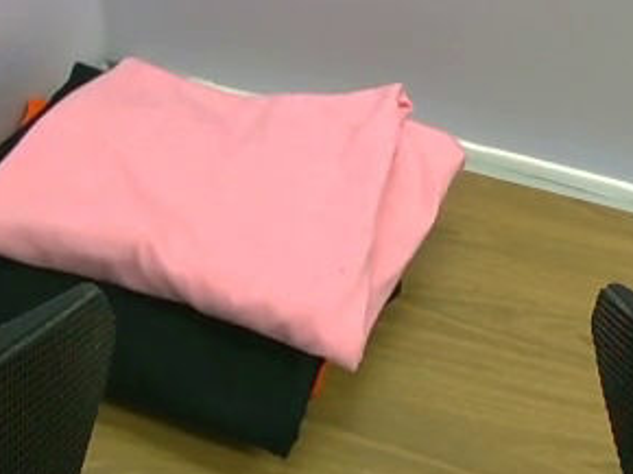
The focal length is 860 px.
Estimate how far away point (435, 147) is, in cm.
53.9
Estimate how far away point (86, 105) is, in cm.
52.1
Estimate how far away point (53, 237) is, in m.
0.435
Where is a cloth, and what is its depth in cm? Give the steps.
Location: (278, 215)
Opposite edges: (37, 120), (420, 242)
Apparent size = √((420 − 37)² + (242 − 120)²) = 402 px
Physical size ≈ 23.4 cm
Depth = focal length × physical size / apparent size = 860 × 23.4 / 402 = 50.1 cm
